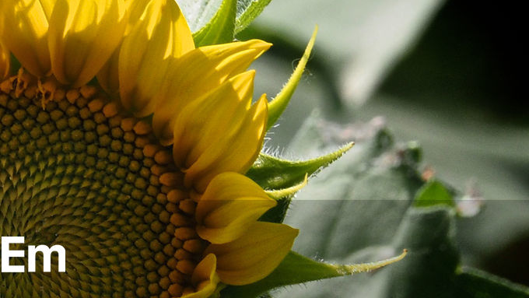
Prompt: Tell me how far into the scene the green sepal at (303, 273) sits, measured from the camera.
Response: About 12.5 in.

